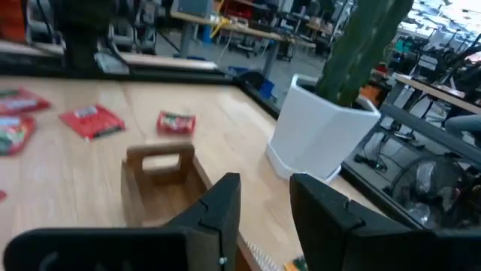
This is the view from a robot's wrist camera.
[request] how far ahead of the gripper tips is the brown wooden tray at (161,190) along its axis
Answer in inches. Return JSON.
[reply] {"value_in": 5.6}
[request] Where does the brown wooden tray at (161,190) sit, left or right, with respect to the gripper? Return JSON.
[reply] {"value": "left"}
